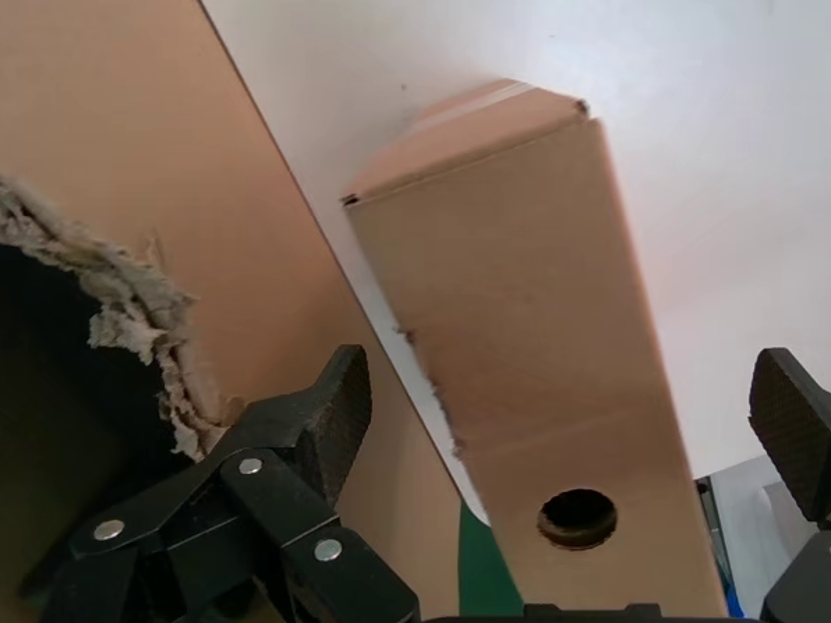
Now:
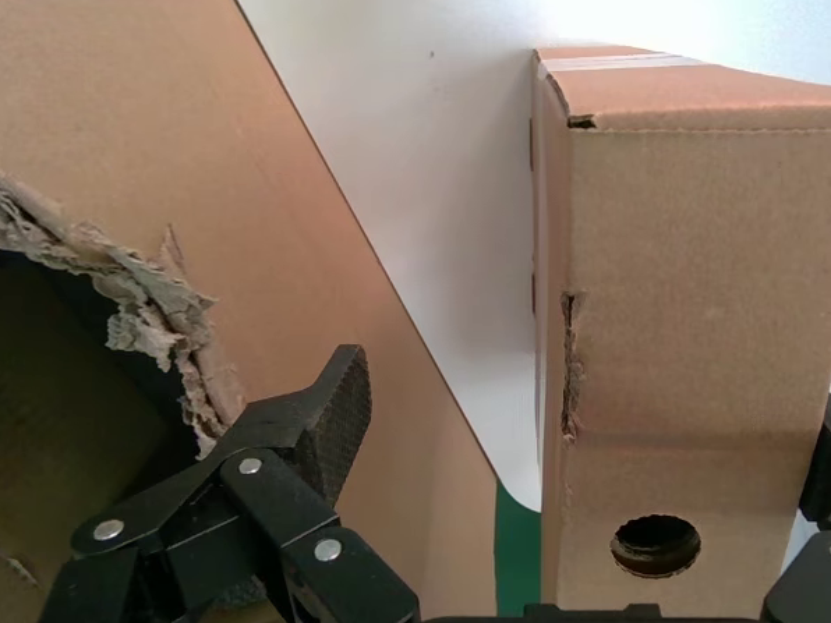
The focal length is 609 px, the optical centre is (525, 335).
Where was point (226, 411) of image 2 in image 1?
[203, 405]
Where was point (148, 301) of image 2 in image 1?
[133, 298]
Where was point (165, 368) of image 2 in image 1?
[147, 362]
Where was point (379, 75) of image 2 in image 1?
[353, 105]
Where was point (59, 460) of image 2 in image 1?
[13, 482]
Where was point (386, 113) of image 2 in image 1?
[359, 140]
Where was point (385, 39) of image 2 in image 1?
[359, 72]
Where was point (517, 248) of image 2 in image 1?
hidden
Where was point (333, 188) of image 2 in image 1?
[306, 210]
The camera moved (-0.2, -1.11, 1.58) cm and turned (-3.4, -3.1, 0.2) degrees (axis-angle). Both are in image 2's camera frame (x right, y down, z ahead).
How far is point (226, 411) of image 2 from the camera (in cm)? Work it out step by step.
In image 1: (203, 405)
Lens distortion: small
Corrected for the turn = (203, 405) rotated by (3.4, 3.1, -0.2) degrees = (246, 368)
Shift in y = 368 - 411 = -43 px
Pixels from centre = 368 - 335 = 33 px
Depth = (focal length * move down - pixels from centre * move ahead) / shift = (609 * (-1.11) - 33 * 1.58) / (-43) = (-675.99 - 52.14) / (-43) = -728.13 / (-43) = 16.9 cm
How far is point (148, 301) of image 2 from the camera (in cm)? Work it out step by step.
In image 1: (133, 298)
Lens distortion: small
Corrected for the turn = (133, 298) rotated by (3.4, 3.1, -0.2) degrees = (176, 265)
Shift in y = 265 - 301 = -36 px
Pixels from centre = 265 - 335 = -70 px
Depth = (focal length * move down - pixels from centre * move ahead) / shift = (609 * (-1.11) - (-70) * 1.58) / (-36) = (-675.99 - (-110.6)) / (-36) = -565.39 / (-36) = 15.7 cm
